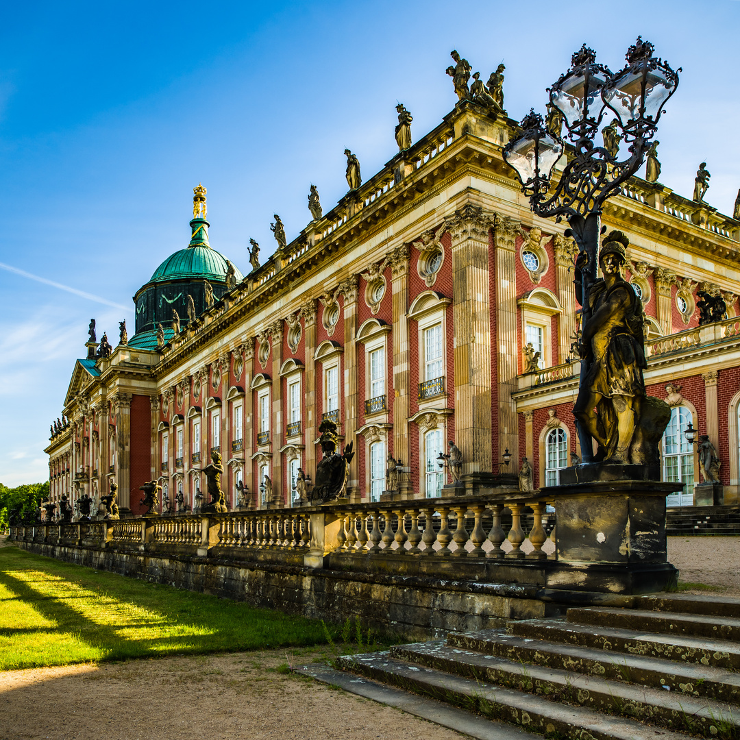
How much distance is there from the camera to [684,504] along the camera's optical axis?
20.8 metres

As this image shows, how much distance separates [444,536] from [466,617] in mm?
1036

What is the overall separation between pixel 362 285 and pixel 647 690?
24898 millimetres

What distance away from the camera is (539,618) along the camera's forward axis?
23.2 feet

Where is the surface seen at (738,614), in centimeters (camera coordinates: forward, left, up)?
(588, -287, -190)

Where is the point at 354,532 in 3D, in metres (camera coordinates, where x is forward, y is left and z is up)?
(11.33, 0.23, -2.44)

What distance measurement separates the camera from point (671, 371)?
20.7m

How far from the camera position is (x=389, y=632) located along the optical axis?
9430 millimetres

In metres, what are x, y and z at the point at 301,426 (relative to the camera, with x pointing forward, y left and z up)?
(32.75, 2.98, -2.45)

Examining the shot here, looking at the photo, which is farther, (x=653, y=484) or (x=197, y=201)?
(x=197, y=201)

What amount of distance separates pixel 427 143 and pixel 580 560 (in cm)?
2033

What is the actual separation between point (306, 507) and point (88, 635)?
3796 millimetres

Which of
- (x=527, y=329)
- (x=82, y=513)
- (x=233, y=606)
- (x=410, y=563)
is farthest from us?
(x=82, y=513)

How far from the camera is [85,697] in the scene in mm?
6656

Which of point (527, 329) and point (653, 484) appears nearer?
point (653, 484)

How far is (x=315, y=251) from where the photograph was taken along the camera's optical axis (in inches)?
1235

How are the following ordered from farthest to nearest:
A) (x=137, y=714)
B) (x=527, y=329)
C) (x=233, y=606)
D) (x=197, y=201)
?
(x=197, y=201) → (x=527, y=329) → (x=233, y=606) → (x=137, y=714)

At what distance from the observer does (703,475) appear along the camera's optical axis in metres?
19.7

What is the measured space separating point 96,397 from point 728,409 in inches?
1968

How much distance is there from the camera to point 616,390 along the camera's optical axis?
24.1 ft

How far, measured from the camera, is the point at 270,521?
46.3 feet

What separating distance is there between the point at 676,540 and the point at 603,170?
32.7ft

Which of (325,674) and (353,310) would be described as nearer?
(325,674)
